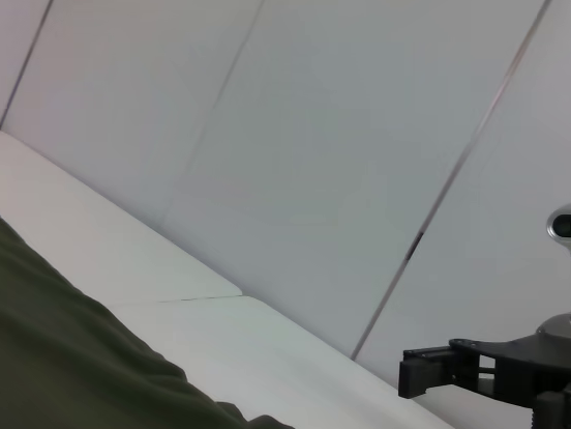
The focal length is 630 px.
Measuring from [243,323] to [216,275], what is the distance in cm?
17.7

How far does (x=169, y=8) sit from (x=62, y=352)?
72.1cm

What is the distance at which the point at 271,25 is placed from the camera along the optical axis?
3.236 ft

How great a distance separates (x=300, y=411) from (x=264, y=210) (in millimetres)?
396

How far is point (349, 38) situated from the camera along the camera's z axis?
3.060 feet

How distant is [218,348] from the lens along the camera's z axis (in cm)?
69.3

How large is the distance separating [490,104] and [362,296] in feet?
1.021

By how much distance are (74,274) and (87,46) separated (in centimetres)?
57.2

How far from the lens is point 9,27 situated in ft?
3.600

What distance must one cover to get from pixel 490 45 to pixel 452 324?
37.2cm

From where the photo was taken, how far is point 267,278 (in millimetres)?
964

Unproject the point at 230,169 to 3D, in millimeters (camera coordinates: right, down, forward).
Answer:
(-88, -72, 1003)

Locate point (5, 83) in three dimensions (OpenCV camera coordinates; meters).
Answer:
(-0.506, -0.237, 1.141)

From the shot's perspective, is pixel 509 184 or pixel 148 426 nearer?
pixel 148 426

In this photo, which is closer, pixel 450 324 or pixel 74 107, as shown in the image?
pixel 450 324

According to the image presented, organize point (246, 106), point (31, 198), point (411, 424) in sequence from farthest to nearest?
point (246, 106), point (31, 198), point (411, 424)

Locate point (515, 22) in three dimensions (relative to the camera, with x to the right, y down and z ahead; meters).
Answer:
(0.297, -0.249, 0.841)

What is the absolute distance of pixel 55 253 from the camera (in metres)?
0.724

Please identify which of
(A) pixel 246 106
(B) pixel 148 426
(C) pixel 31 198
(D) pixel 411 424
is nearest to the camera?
(B) pixel 148 426

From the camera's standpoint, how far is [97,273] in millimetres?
733

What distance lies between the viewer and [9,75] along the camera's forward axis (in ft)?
3.745

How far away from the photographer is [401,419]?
0.759 metres

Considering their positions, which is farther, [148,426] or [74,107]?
[74,107]
